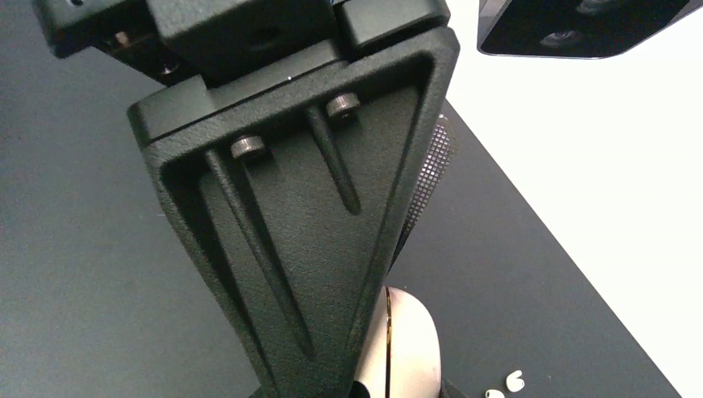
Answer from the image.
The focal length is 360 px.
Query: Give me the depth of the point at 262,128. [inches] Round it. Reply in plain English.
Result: Approximately 3 inches.
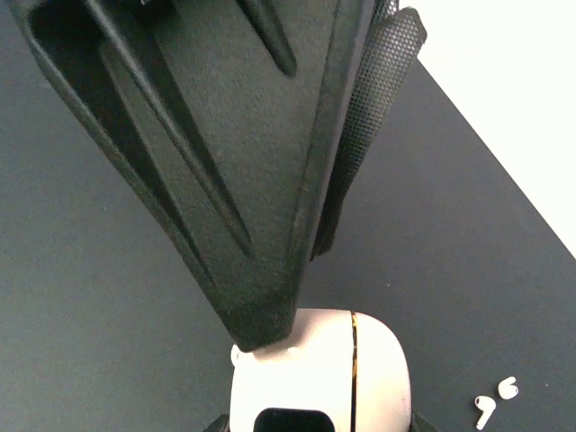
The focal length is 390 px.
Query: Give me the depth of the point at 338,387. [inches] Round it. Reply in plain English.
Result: Approximately 4 inches.
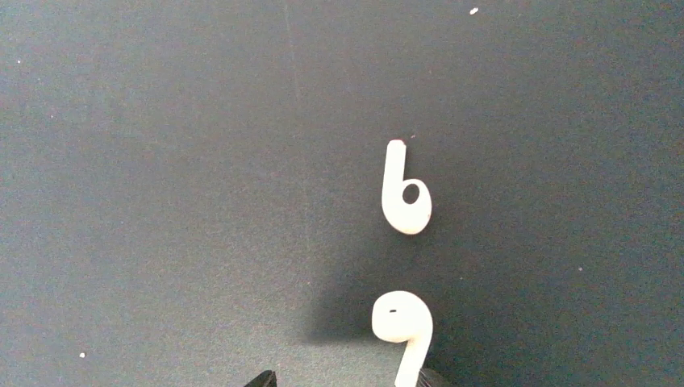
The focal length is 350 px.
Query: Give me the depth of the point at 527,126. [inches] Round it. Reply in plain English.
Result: Approximately 4 inches.
